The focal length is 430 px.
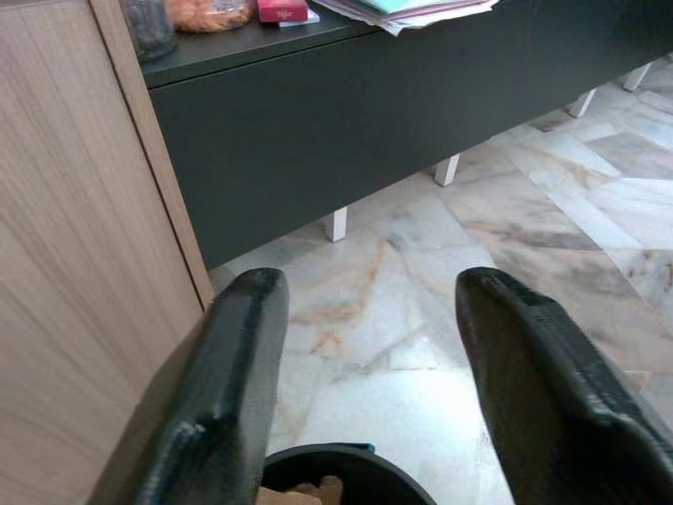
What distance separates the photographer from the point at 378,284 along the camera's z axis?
3.205ft

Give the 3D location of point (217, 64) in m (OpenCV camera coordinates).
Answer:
(-0.144, -0.216, 0.498)

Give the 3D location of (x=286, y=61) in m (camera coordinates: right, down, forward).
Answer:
(-0.069, -0.240, 0.546)

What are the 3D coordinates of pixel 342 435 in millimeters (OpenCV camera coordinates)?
(3, 326, 752)

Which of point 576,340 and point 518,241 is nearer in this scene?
point 576,340

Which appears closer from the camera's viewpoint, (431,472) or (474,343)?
(474,343)

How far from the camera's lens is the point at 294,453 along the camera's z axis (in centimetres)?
46.8

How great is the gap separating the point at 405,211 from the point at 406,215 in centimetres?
1.3

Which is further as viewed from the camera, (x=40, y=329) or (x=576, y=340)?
(x=40, y=329)

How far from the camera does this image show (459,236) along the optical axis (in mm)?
1087

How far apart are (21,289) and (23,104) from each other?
151mm

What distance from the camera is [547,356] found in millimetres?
63

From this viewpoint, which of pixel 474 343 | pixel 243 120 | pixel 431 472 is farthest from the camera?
pixel 431 472

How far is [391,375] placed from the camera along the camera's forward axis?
836mm

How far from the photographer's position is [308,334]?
89.1 centimetres

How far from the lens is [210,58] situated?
491mm

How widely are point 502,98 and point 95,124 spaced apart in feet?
2.767

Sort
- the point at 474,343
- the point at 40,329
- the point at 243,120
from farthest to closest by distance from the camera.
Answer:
the point at 243,120 → the point at 40,329 → the point at 474,343

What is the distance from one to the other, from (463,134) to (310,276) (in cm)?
45.6

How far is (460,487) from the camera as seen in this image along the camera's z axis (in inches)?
27.45

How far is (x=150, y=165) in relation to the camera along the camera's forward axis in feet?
1.095

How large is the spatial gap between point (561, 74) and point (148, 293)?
1025 mm

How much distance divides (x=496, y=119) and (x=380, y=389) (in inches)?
25.11
